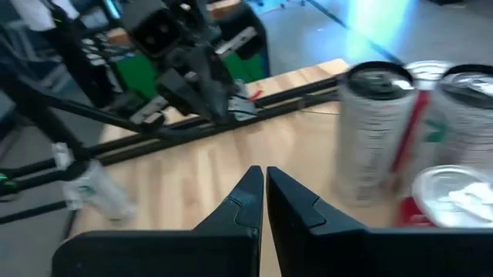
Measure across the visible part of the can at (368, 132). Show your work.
Actual size ≈ 5.2 cm
Opposite edges: (338, 123), (398, 142)
Size in the image = √((398 − 338)² + (142 − 123)²) = 63 px
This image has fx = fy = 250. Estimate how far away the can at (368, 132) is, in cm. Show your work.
Depth = focal length × actual size ÷ size in the image = 250 × 5.2 ÷ 63 = 20.6 cm
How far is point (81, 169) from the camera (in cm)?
41.2
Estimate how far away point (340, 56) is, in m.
2.380
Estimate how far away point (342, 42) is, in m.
2.571
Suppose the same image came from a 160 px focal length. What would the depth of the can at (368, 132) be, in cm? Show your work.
Depth = focal length × actual size ÷ size in the image = 160 × 5.2 ÷ 63 = 13.2 cm
